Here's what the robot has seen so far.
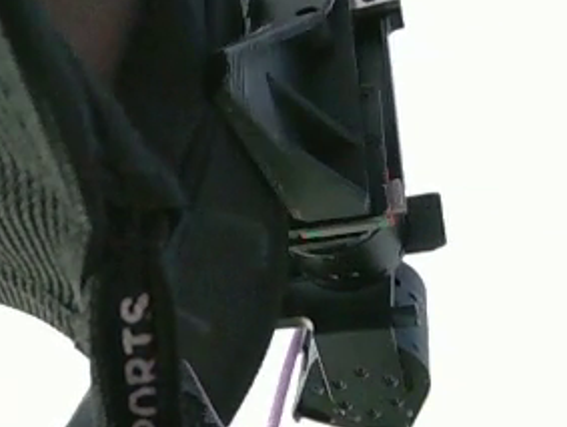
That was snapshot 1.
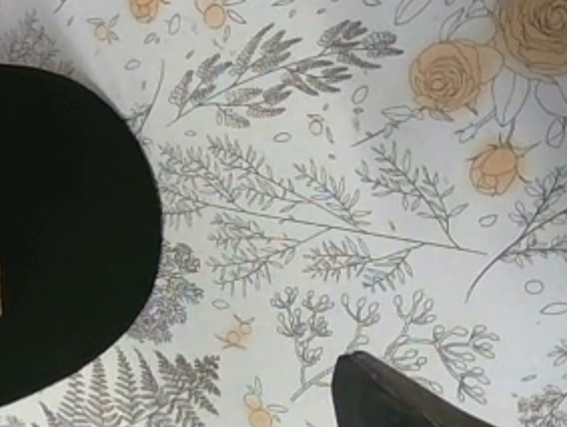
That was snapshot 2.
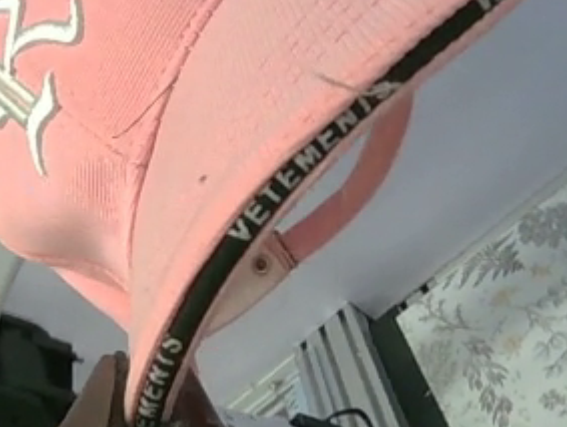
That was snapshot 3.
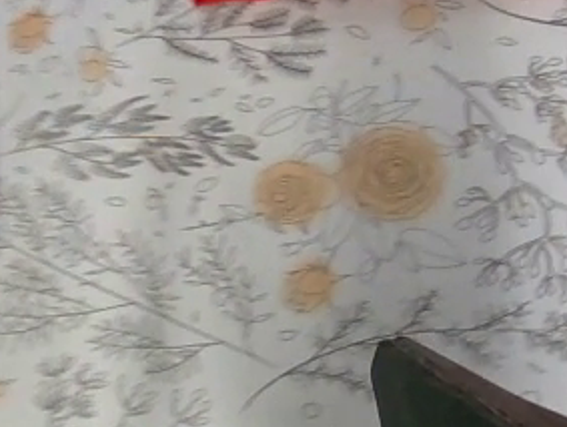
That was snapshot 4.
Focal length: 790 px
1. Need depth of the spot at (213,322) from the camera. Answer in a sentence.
From the lens, the spot at (213,322) is about 31.8 centimetres away.
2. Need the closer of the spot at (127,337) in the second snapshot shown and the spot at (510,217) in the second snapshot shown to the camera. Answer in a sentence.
Weighing the spot at (127,337) in the second snapshot shown against the spot at (510,217) in the second snapshot shown for camera distance, the nearer is the spot at (510,217) in the second snapshot shown.
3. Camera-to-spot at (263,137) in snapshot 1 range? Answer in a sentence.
As far as I can tell, the spot at (263,137) in snapshot 1 is 20.4 centimetres from the camera.
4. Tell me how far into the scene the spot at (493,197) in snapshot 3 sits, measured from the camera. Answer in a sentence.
The spot at (493,197) in snapshot 3 has a depth from the camera of 86.7 centimetres.
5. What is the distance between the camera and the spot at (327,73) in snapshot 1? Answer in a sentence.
From where the picture was taken, the spot at (327,73) in snapshot 1 is about 26.5 centimetres away.
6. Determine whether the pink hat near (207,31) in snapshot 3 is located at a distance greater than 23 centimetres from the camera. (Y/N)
N
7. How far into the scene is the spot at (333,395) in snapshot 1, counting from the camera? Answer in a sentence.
Seen from the camera, the spot at (333,395) in snapshot 1 lies at a depth of 38.2 centimetres.
